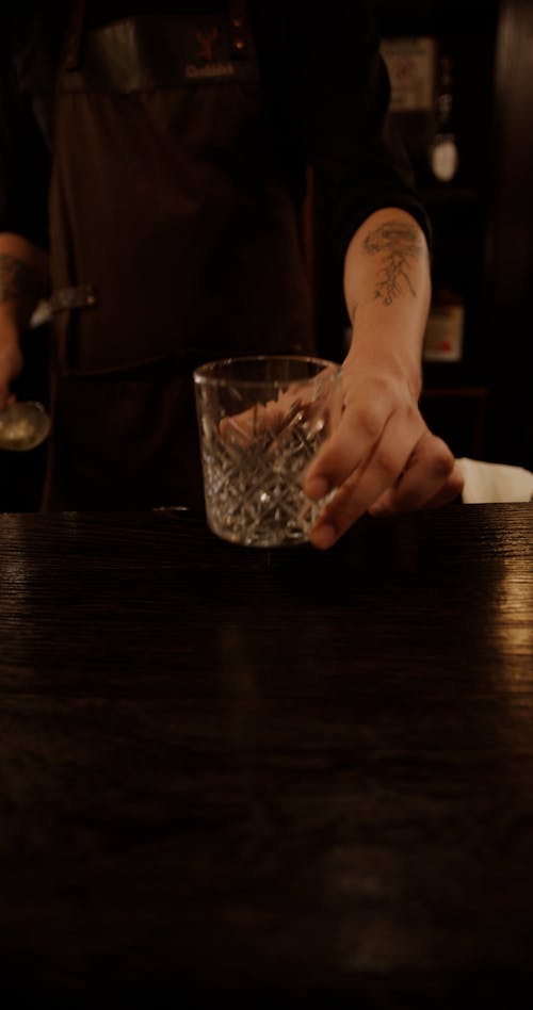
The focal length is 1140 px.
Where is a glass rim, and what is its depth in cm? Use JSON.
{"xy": [259, 358], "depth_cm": 69.1}
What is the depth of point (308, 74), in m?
1.009
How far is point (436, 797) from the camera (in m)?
0.464
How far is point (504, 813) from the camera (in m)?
0.457
